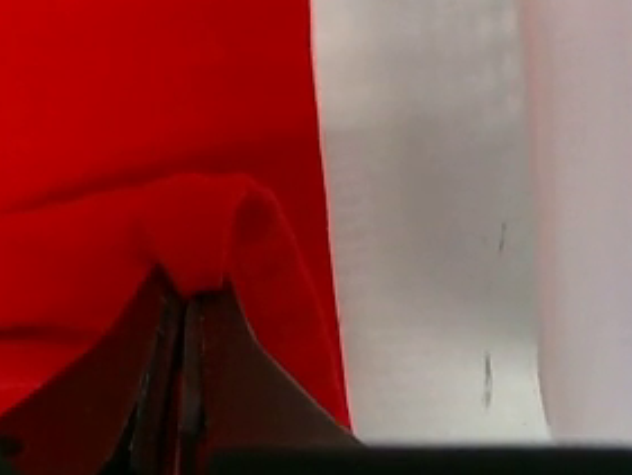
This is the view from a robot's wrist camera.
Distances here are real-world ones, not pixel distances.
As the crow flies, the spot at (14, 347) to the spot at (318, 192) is 3 in.
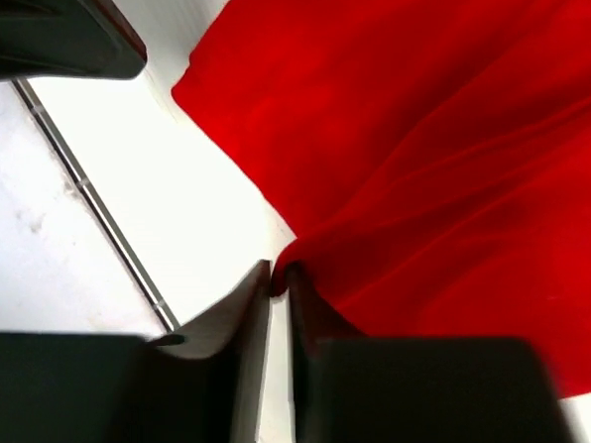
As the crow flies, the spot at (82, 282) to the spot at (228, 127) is 8 in.
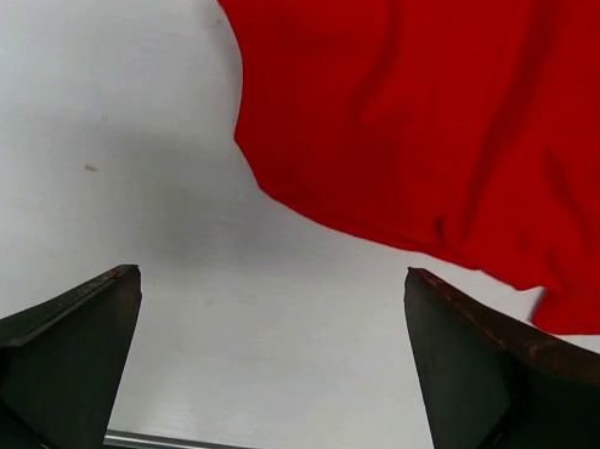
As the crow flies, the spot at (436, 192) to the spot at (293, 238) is 3 in.
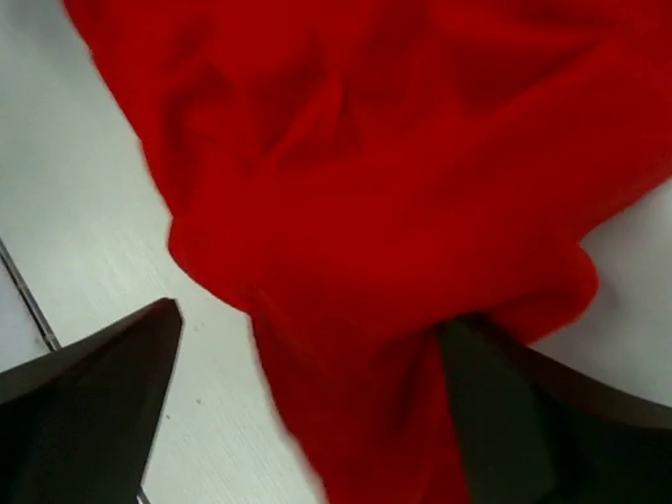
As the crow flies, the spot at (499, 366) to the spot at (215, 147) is 7 in.
